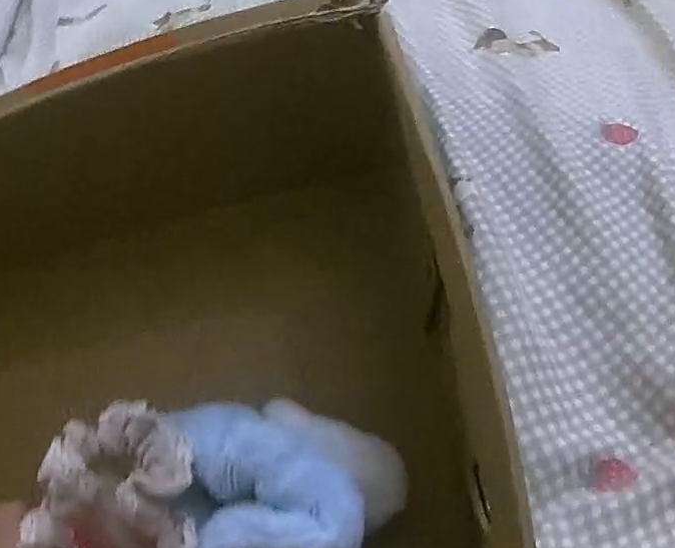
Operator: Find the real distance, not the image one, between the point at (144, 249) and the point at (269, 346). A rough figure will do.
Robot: ~3 in
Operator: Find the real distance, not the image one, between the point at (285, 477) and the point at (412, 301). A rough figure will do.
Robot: ~4 in
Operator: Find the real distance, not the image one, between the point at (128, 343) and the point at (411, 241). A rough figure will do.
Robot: ~5 in
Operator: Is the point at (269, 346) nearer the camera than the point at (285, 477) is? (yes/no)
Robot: No
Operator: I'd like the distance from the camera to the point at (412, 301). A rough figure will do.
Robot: ~10 in
